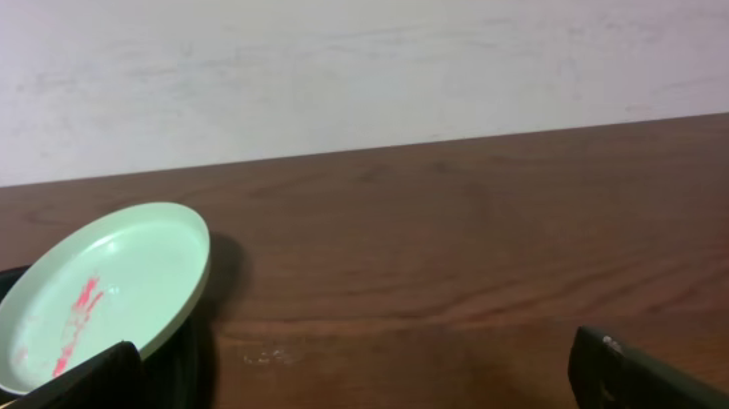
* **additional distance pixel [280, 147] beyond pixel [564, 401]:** 13.8 inches
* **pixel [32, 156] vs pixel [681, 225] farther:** Pixel [32, 156]
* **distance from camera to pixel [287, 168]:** 23.1 inches
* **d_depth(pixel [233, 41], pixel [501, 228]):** 4.7 inches
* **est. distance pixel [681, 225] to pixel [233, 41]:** 20.6 inches
